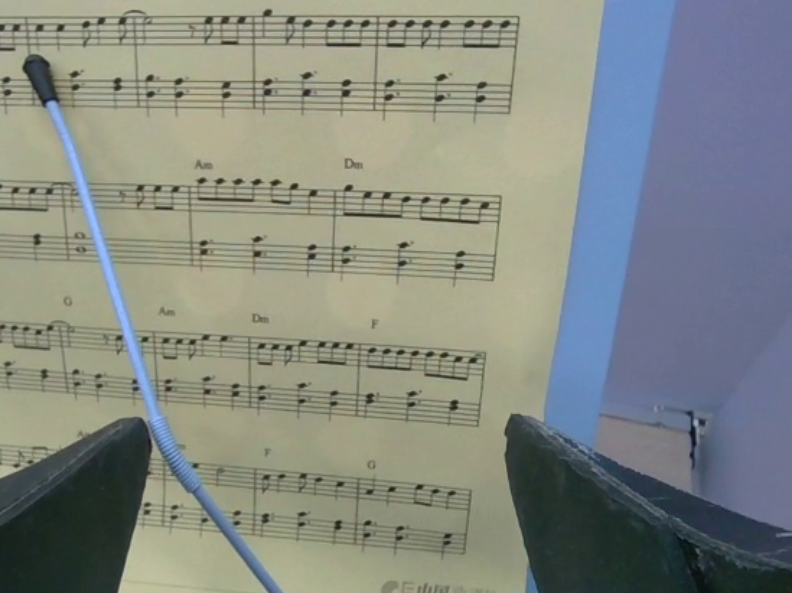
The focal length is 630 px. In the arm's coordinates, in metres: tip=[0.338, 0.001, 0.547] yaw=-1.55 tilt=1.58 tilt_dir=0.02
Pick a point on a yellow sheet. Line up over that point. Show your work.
Yellow sheet: pixel (312, 303)
Where the gripper would land: (337, 566)
Offset right in the image ≈ -0.001 m
Offset up in the image ≈ 0.046 m
Image right, in the arm's axes = (cos(yaw), sin(yaw)) = (cos(-1.55), sin(-1.55)) = (0.021, -1.000)
Image up, in the arm's axes = (-sin(yaw), cos(yaw)) = (1.000, 0.021)
Move = offset right * image right + offset up * image up = -0.001 * (0.021, -1.000) + 0.046 * (1.000, 0.021) = (0.046, 0.002) m
Target = tip + move = (0.338, 0.001) + (0.046, 0.002) = (0.384, 0.003) m
Distance to move = sqrt(0.046^2 + 0.002^2) = 0.046 m
Lined up before the move (within 0.02 m)? 0.046 >= 0.02, so no
